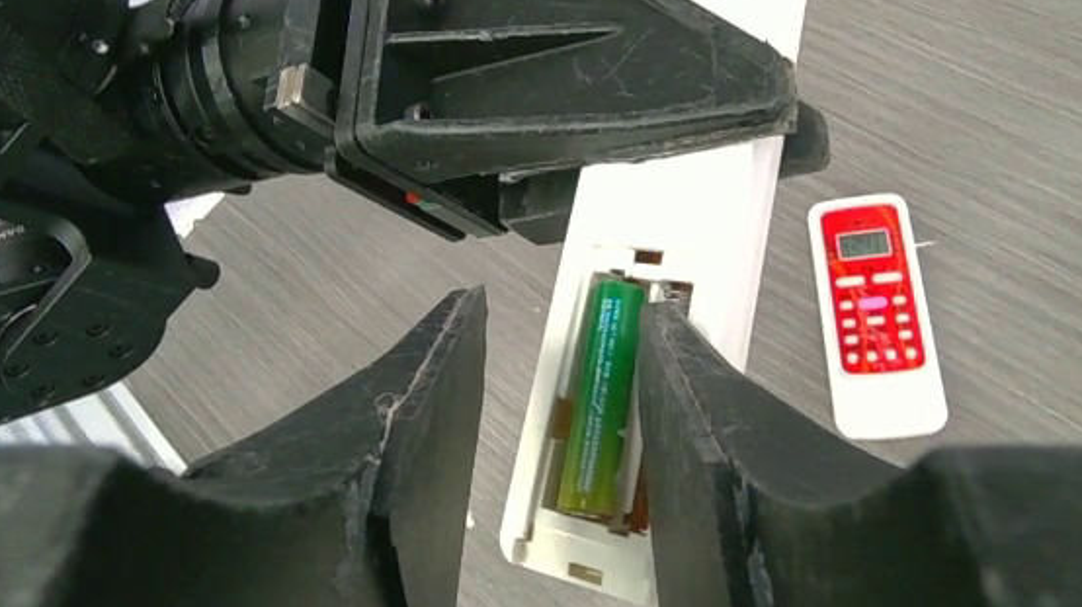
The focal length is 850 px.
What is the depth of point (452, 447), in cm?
10.5
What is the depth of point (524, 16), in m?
0.179
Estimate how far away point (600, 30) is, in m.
0.167
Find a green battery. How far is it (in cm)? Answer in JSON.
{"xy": [590, 481], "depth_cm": 15.0}
